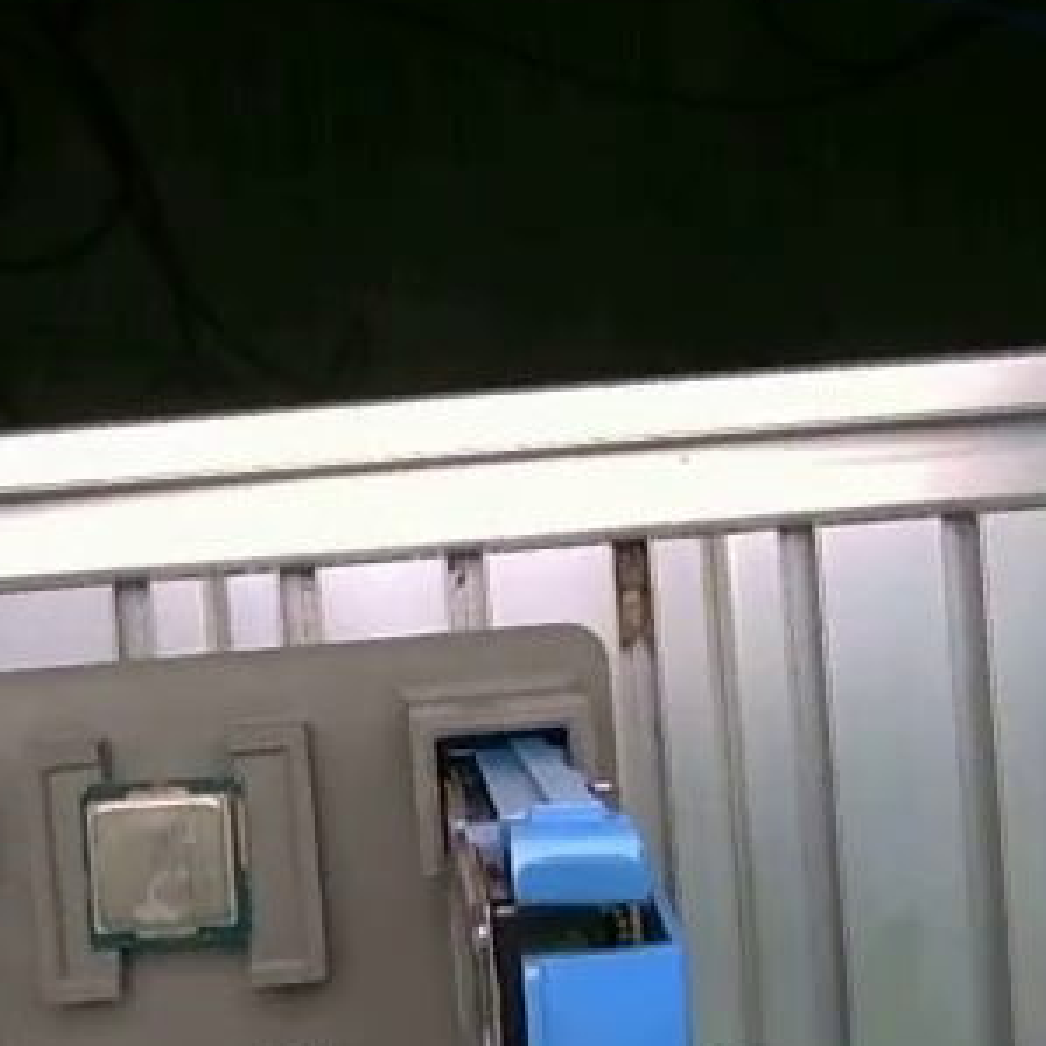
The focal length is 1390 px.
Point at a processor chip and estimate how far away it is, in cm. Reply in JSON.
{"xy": [162, 844], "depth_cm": 30.9}
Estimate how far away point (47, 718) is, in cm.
32.0
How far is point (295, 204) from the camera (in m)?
1.151
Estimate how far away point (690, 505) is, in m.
0.331
